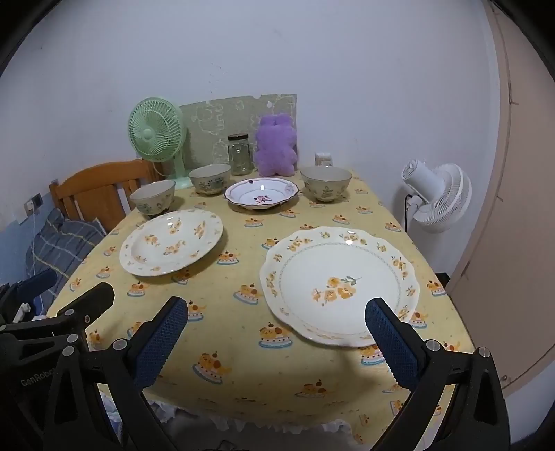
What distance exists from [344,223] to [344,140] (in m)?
0.454

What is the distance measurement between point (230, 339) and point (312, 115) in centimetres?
73.8

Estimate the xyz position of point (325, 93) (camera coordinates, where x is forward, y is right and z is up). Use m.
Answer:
(0.623, 0.178, 0.512)

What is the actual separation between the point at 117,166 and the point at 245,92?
0.657 meters

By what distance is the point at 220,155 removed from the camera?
30.38 inches

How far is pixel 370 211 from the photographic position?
1.572 ft

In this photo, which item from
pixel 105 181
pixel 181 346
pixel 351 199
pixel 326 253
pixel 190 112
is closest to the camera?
pixel 181 346

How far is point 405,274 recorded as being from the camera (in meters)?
0.262

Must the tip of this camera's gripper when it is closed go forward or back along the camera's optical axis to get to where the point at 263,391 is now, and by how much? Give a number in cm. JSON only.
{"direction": "forward", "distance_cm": 4.6}

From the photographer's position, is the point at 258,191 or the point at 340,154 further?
the point at 340,154

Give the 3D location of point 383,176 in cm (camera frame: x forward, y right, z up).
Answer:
(78.3, 44.8, 25.4)

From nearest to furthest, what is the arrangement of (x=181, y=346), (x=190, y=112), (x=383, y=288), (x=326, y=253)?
(x=181, y=346)
(x=383, y=288)
(x=326, y=253)
(x=190, y=112)

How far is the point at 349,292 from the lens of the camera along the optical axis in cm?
27.5

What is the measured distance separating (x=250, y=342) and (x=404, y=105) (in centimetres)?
91.3

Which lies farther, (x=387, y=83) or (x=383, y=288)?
(x=387, y=83)

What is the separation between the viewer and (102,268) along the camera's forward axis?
0.329 metres

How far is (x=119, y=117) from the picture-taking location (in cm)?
64.6

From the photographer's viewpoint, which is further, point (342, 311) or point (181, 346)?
point (342, 311)

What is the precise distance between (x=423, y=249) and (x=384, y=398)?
1.127 m

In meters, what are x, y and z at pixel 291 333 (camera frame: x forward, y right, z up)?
(0.235, 0.018, -0.113)

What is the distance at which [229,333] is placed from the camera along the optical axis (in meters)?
0.236

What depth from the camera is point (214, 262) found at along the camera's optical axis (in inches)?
13.69

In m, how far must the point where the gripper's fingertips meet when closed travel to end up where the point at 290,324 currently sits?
0.098

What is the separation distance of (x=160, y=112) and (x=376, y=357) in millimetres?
719

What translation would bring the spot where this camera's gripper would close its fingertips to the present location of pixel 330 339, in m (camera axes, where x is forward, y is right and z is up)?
(0.064, 0.054, -0.066)

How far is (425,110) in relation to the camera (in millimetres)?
597

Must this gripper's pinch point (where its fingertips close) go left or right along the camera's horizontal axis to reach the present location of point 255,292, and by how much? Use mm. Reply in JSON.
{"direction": "left", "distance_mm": 30}
